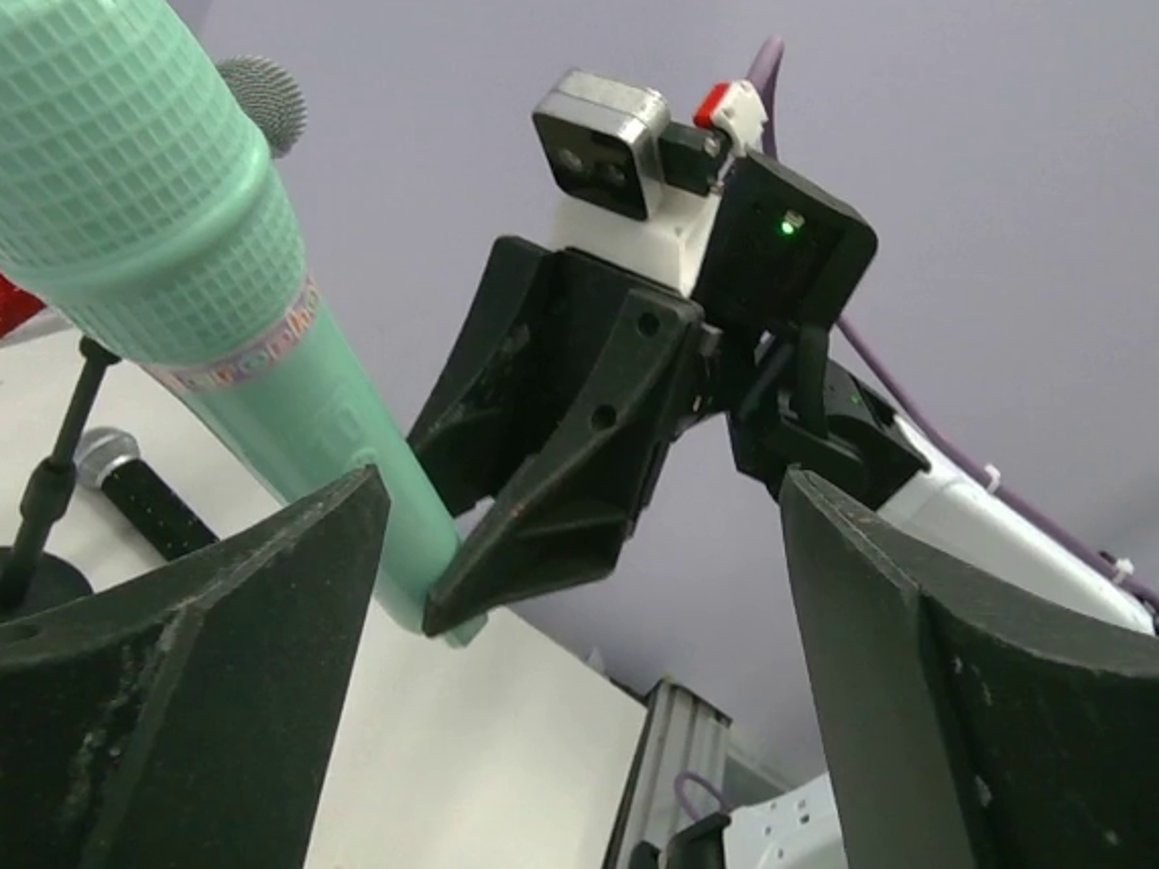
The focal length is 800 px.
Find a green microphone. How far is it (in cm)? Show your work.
Location: (165, 281)
Endpoints: (100, 342), (292, 205)
Apparent span = √((292 − 100)² + (342 − 205)²) = 236 px
Physical span ≈ 3.9 cm
Distance from the camera = focal length × physical span / apparent span = 800 × 3.9 / 236 = 13.2 cm
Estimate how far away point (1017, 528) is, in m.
0.387
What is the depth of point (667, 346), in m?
0.250
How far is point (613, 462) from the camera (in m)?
0.265
